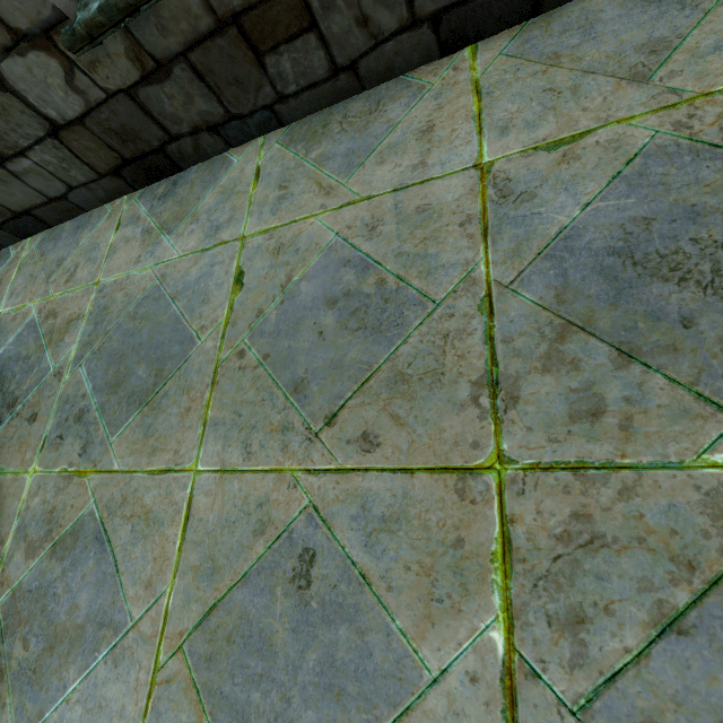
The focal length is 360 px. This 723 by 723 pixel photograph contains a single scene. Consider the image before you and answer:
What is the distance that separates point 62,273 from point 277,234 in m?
1.91

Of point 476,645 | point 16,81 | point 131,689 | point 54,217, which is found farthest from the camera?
point 54,217

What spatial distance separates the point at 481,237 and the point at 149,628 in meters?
1.98

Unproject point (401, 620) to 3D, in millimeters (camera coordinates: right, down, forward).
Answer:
(119, 770, 1073)

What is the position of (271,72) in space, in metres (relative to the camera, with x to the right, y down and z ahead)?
(-0.46, -1.48, 1.86)

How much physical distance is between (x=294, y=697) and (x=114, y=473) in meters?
1.27

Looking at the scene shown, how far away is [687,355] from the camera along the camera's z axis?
101 centimetres

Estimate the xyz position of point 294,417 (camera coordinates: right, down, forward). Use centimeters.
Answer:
(-27, 22, 145)

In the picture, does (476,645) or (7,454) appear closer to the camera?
(476,645)

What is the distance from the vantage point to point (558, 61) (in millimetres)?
1504

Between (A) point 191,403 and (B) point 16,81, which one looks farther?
(B) point 16,81

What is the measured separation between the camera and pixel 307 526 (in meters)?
1.28

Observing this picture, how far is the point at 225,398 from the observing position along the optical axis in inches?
64.1

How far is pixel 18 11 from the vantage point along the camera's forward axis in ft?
5.35

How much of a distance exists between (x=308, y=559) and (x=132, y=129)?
255 cm

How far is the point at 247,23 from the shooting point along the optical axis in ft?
5.45

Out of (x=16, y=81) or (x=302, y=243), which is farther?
(x=16, y=81)

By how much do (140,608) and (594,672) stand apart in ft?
5.17

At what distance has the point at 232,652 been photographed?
1.24 metres

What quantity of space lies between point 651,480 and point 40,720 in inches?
94.9

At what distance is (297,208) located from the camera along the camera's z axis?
1851mm

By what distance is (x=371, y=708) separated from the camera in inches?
40.6

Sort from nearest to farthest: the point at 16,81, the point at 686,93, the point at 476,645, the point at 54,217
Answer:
the point at 476,645, the point at 686,93, the point at 16,81, the point at 54,217
